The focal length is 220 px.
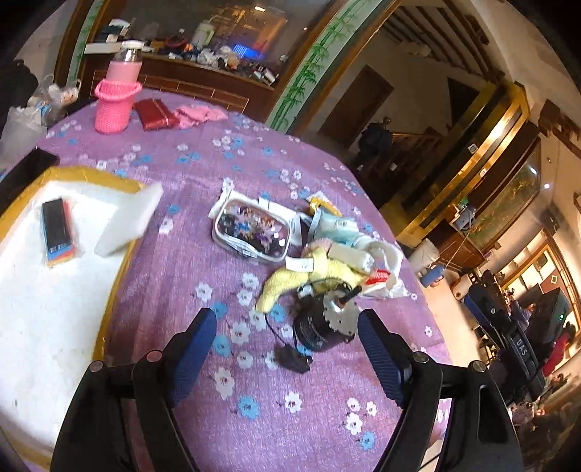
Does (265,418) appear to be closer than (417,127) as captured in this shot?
Yes

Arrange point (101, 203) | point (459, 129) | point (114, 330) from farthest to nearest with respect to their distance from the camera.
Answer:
point (459, 129) > point (101, 203) > point (114, 330)

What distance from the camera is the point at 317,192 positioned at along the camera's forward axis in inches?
20.06

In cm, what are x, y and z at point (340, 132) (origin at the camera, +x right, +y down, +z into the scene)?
(118.7, -264.3, 439.8)

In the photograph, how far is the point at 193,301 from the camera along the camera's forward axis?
20.4cm

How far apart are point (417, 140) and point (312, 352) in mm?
3951

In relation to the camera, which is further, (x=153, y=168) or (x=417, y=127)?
(x=417, y=127)

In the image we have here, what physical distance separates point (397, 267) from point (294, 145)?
1.780ft

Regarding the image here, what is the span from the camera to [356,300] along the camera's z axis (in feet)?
1.093

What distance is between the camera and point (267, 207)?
356 mm

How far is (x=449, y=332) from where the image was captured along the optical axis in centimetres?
208.8

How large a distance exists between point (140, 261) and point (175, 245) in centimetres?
4.7

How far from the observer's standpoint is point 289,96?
1.166m

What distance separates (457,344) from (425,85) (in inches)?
199.10

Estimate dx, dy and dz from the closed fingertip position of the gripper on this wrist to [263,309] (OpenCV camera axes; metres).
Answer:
(-0.025, 0.029, 0.105)

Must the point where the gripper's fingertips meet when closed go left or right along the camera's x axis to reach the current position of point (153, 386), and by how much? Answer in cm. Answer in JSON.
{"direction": "left", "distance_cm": 4.4}

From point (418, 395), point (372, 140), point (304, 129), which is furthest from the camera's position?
point (372, 140)

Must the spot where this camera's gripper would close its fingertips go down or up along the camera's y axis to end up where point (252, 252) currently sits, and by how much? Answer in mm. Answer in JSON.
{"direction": "up", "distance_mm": 32}

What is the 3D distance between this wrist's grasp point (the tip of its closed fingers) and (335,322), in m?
0.103

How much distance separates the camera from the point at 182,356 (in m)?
0.071

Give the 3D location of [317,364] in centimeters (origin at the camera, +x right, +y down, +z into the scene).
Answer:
(3.5, 13.0, 22.8)

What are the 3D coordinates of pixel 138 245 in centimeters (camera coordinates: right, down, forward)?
(-14.8, -0.5, 18.6)

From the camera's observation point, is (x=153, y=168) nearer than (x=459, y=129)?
Yes

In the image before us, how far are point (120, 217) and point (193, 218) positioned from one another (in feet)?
0.349

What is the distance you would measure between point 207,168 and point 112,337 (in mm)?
311

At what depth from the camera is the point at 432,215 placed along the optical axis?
1.978m

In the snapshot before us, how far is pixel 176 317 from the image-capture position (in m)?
0.185
